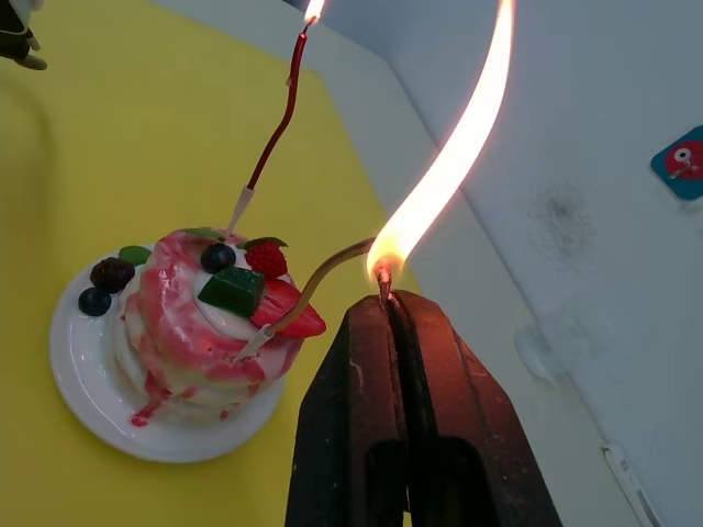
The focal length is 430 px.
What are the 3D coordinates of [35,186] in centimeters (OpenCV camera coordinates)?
(-17.7, -4.1, 23.7)

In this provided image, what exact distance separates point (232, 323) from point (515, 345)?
0.44 metres

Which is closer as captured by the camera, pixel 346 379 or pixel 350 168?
pixel 346 379

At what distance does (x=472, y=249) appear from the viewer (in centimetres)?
60.1

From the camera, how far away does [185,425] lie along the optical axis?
0.661ft

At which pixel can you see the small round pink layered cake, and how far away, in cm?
(208, 318), 17.7 cm

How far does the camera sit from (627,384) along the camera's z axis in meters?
0.53

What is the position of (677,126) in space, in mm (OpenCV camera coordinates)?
(400, -162, 516)

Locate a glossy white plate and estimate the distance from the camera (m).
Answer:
(81, 379), 0.190 m

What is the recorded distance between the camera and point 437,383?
6.5 cm

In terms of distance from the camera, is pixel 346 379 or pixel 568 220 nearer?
pixel 346 379

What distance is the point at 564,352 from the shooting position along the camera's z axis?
0.50m

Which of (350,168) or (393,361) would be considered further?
(350,168)

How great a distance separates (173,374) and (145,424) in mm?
38

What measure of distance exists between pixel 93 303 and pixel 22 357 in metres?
0.04

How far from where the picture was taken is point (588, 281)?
57.4 cm

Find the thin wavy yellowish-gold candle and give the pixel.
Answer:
(314, 284)

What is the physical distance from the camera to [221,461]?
0.22m

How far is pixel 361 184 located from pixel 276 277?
0.29 metres

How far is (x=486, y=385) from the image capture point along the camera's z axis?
67 millimetres

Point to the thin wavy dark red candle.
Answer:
(276, 132)
